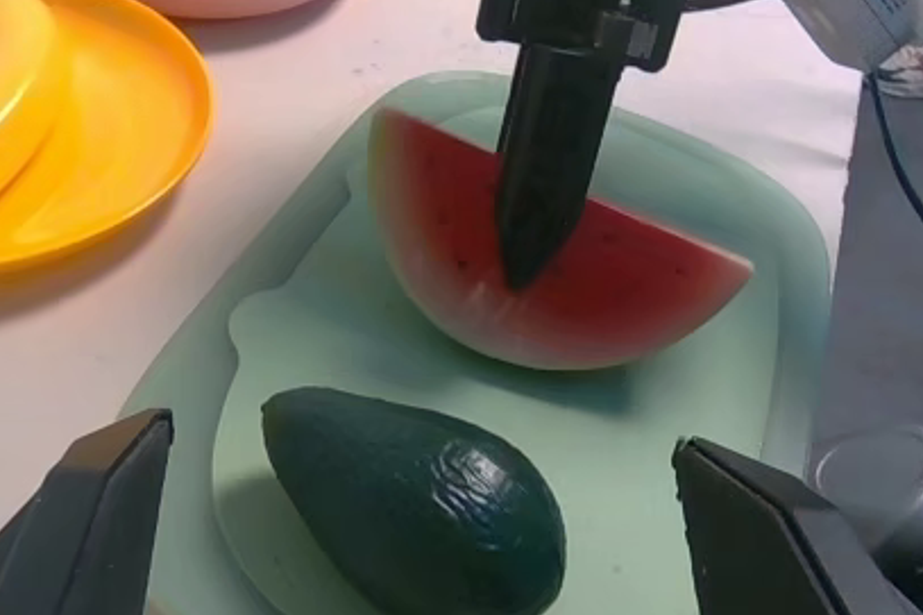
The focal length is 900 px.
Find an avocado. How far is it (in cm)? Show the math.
Pixel: (422, 507)
Endpoints: (280, 478), (562, 562)
Apparent span = √((562 - 280)² + (562 - 478)²) = 294 px
Physical span ≈ 7.9 cm
Depth = focal length × physical span / apparent span = 900 × 7.9 / 294 = 24.2 cm
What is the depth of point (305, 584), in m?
0.262
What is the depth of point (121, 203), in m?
0.352
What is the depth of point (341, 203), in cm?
37.4
